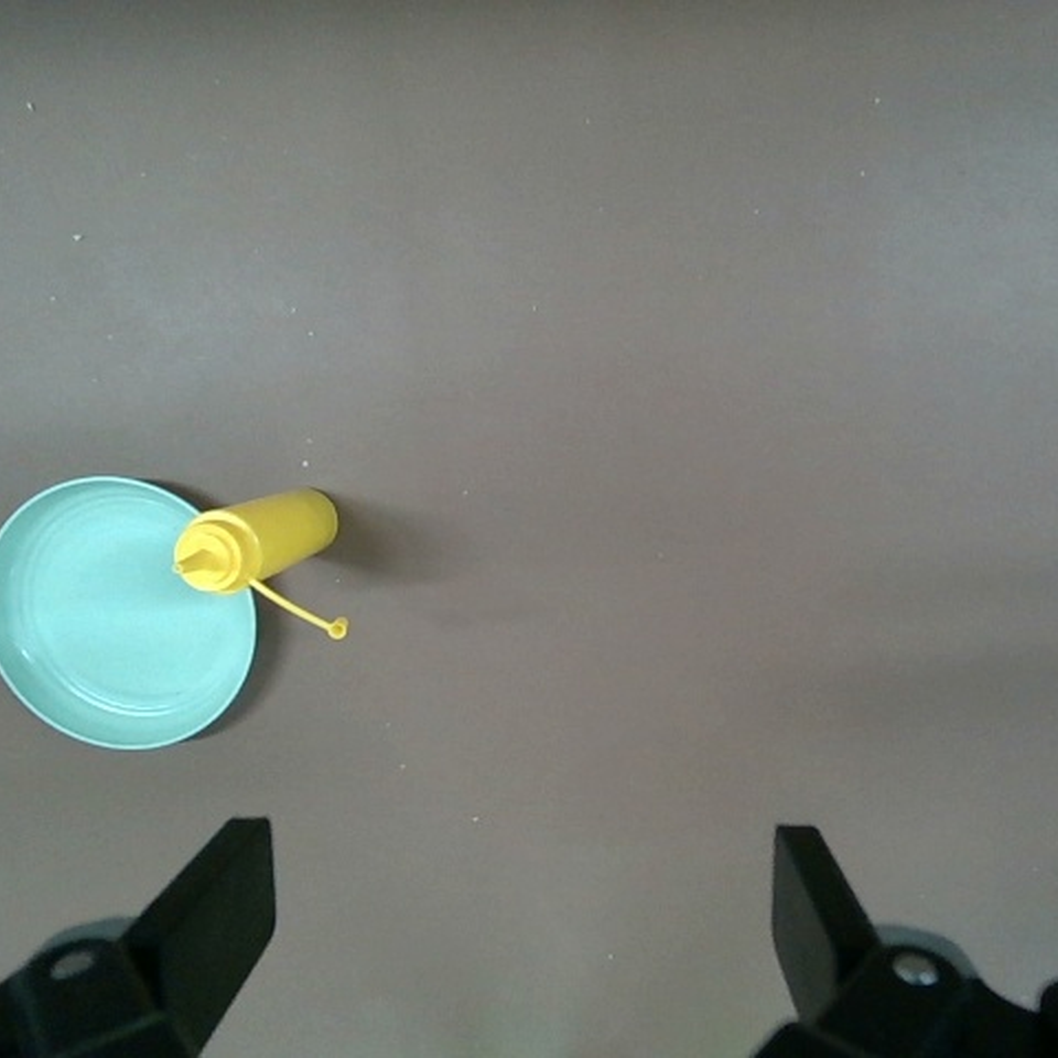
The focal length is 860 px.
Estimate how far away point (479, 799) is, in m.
0.64
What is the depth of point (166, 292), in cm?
58.8
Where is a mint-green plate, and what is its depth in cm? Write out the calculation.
Location: (124, 655)
Endpoints: (37, 497), (190, 734)
Size in the image = sqrt((190 - 37)^2 + (734 - 497)^2) = 282 px
Physical size: about 19.8 cm
Depth = focal length * physical size / size in the image = 860 * 19.8 / 282 = 60.4 cm
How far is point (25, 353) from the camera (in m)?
0.60
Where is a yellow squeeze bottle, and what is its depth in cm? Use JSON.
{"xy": [232, 549], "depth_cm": 46.5}
